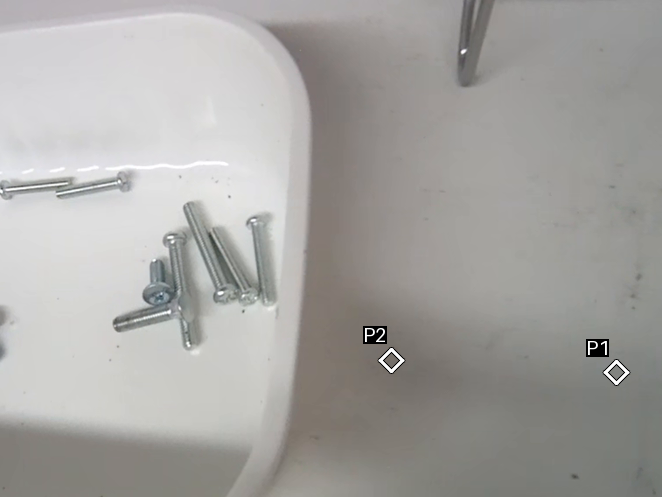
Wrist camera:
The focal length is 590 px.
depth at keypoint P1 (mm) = 200
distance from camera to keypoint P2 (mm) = 204
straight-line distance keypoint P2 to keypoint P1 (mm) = 64
